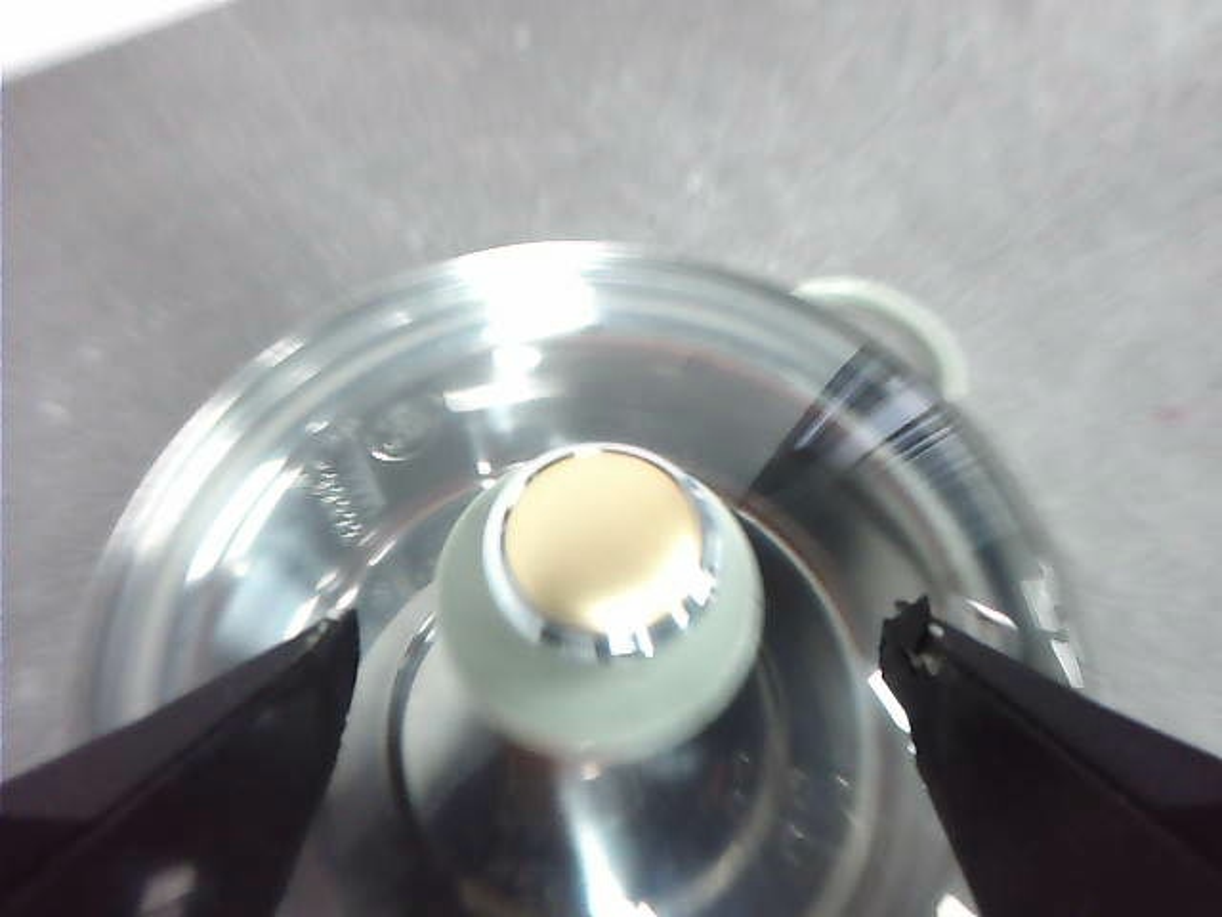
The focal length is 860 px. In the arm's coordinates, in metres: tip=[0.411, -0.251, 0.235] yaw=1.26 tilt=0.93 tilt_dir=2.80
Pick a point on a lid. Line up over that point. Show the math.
Lid: at (308, 497)
Going straight down, the gripper lands at: (616, 731)
Gap right in the picture: about -0.090 m
Gap up in the picture: about 0.080 m
Picture right, in the arm's axes = (cos(yaw), sin(yaw)) = (cos(1.26), sin(1.26)) = (0.306, 0.952)
Picture up, in the arm's axes = (-sin(yaw), cos(yaw)) = (-0.952, 0.306)
Move = gap right * picture right + gap up * picture up = -0.090 * (0.306, 0.952) + 0.080 * (-0.952, 0.306) = (-0.104, -0.061) m
Goal = tip + move = (0.411, -0.251) + (-0.104, -0.061) = (0.307, -0.312) m
Distance to move = sqrt((-0.104)^2 + (-0.061)^2) = 0.121 m
Lined up before the move (within 0.02 m)? 0.121 >= 0.02, so no
